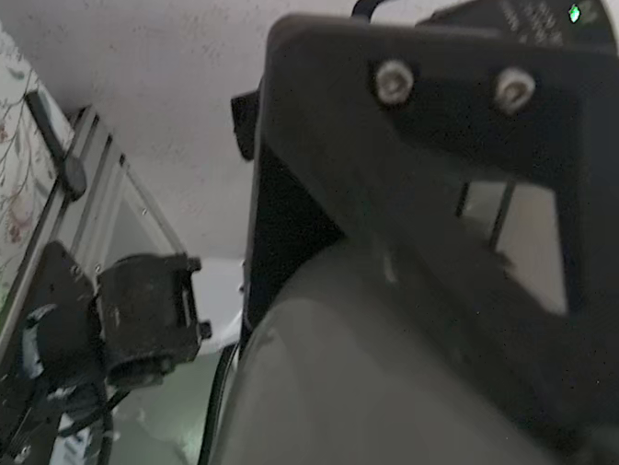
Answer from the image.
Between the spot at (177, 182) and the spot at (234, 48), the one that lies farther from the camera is the spot at (177, 182).
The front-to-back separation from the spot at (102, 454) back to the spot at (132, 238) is one hundred eighty-eight millimetres.
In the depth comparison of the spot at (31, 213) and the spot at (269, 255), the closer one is the spot at (269, 255).
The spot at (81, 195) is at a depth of six hundred twenty-six millimetres.
